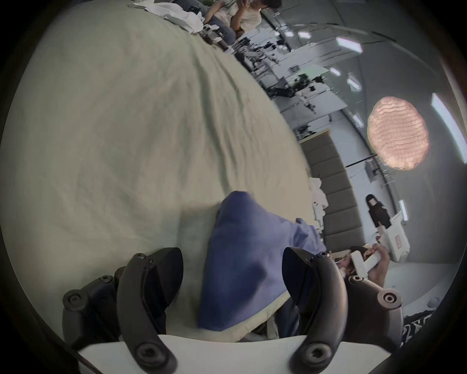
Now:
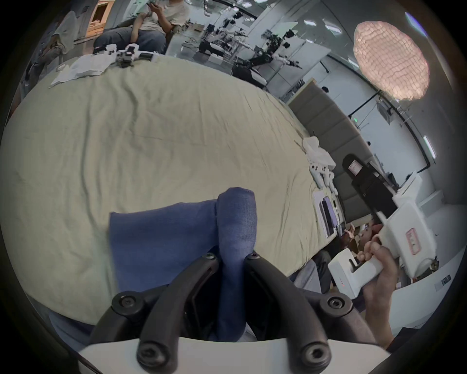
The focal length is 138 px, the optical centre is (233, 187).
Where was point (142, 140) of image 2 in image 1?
[254, 133]
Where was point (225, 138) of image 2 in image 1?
[286, 161]
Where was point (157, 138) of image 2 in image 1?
[261, 139]
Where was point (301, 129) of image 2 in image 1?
[308, 168]
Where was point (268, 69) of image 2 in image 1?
[285, 102]
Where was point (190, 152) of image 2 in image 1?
[277, 163]
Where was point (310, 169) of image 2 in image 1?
[313, 203]
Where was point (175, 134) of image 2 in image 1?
[268, 142]
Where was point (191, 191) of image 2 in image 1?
[281, 195]
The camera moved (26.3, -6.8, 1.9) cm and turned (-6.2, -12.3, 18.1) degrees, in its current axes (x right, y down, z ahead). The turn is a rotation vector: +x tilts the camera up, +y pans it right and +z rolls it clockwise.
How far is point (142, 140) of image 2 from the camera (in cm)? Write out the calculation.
In image 1: (254, 133)
Lens distortion: too large to triangulate
Depth by eye ≈ 24.9 cm
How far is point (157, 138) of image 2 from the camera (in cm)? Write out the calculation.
In image 1: (261, 139)
Lens distortion: too large to triangulate
Depth by eye ≈ 27.2 cm
